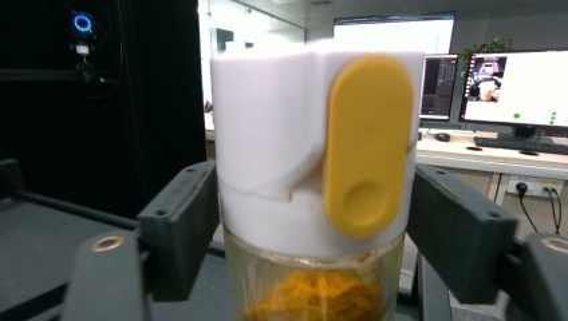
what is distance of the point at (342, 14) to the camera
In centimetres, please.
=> 524.9 cm
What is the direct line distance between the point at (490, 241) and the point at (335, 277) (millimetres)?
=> 37 mm
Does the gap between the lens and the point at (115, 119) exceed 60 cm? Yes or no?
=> Yes
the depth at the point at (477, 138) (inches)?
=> 54.1 in
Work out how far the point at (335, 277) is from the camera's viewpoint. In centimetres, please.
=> 7.1 cm
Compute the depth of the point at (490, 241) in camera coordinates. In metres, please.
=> 0.067 m
